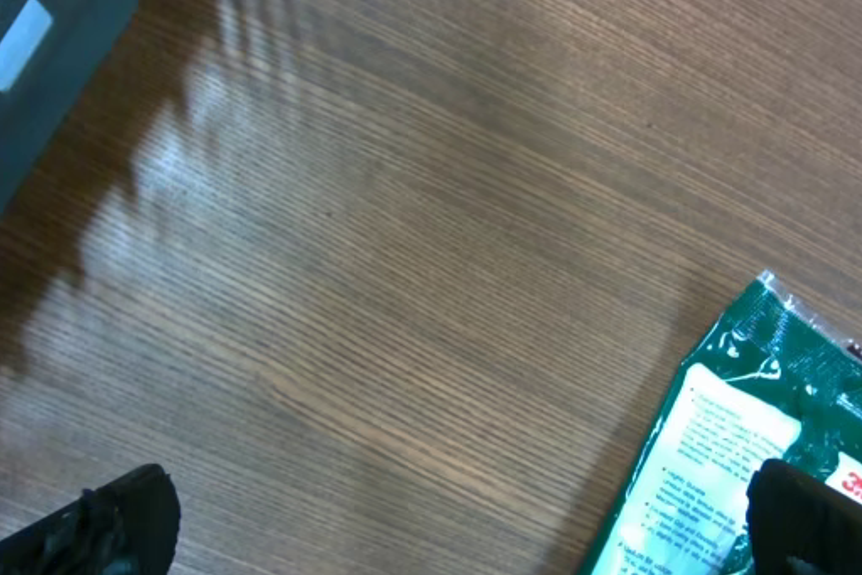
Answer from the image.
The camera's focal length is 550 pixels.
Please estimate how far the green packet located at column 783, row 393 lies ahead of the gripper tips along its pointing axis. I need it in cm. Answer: 11.8
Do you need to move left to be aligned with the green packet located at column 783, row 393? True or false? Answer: False.
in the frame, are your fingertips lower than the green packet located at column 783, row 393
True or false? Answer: True.
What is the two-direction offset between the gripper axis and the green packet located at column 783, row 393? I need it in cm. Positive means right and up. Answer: (13.4, -6.3)
